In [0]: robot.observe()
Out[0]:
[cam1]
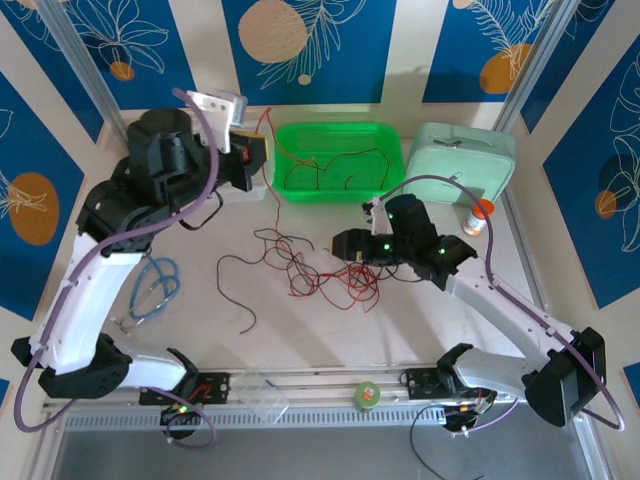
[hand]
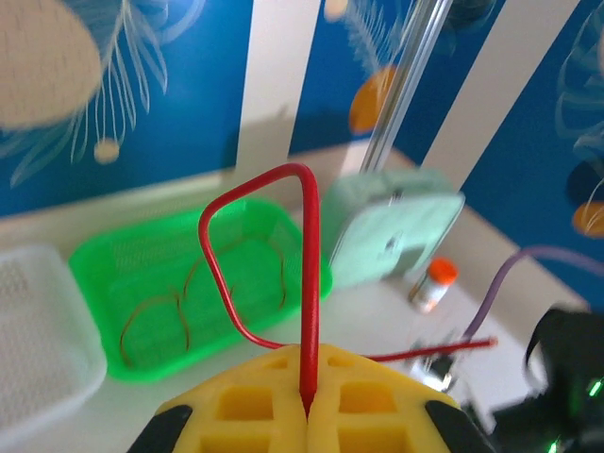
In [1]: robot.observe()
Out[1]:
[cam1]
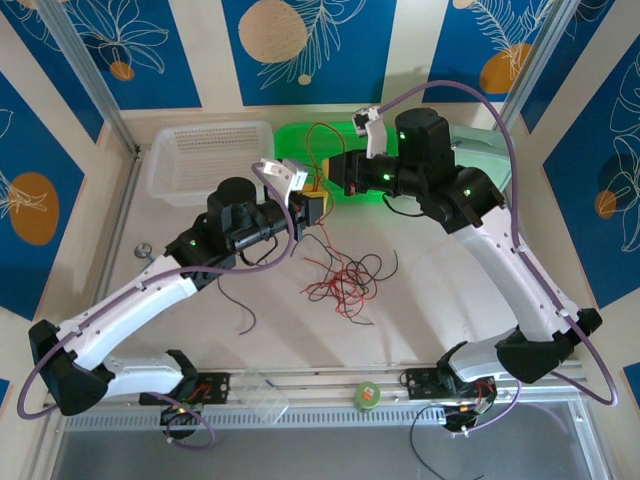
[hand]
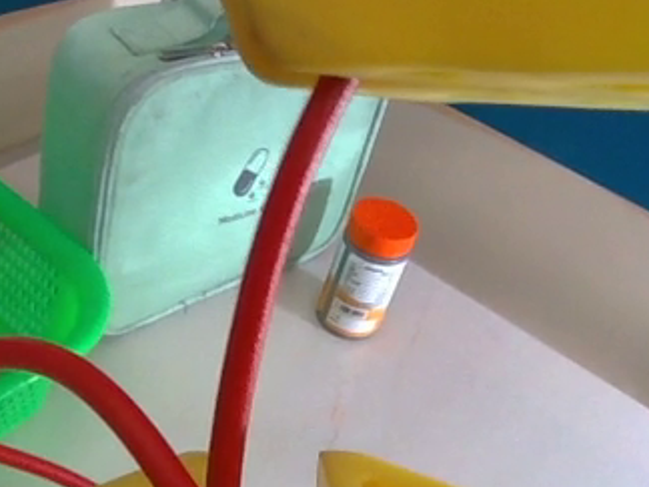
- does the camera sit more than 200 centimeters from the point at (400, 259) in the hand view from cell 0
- No
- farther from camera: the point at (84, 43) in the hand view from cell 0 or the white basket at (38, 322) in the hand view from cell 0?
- The white basket at (38, 322) in the hand view from cell 0
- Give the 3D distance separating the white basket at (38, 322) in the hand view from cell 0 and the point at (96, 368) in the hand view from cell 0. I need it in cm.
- 19.7 centimeters
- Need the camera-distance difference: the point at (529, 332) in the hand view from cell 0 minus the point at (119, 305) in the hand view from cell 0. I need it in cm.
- 16.2 centimeters
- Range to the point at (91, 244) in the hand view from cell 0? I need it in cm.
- 57.5 centimeters
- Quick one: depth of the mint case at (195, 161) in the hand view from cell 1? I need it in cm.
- 51.2 centimeters
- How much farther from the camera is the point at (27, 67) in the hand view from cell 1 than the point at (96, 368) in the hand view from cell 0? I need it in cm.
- 27.8 centimeters
